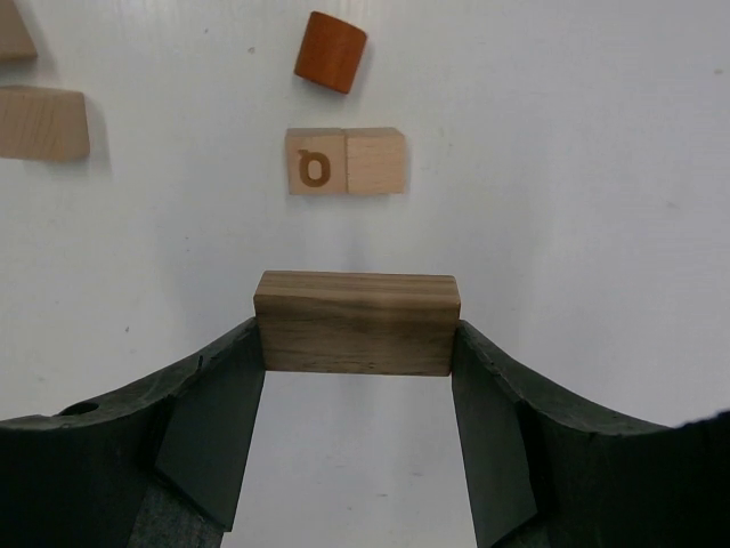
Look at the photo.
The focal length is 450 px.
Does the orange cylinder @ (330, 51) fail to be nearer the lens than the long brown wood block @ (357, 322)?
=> yes
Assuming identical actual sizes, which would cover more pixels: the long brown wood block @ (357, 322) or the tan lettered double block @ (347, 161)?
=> the long brown wood block
